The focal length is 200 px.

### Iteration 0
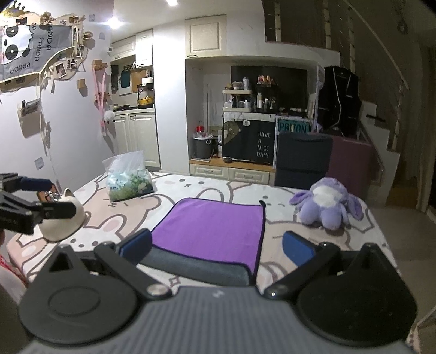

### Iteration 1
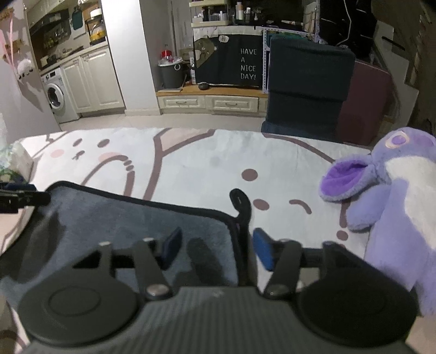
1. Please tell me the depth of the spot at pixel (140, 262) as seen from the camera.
7 cm
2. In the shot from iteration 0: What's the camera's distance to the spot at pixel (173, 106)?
225 cm
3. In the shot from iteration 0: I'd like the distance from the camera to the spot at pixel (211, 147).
251 cm
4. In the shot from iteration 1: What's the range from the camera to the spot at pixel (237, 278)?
15 cm
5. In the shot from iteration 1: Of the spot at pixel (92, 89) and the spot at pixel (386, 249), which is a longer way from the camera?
the spot at pixel (92, 89)
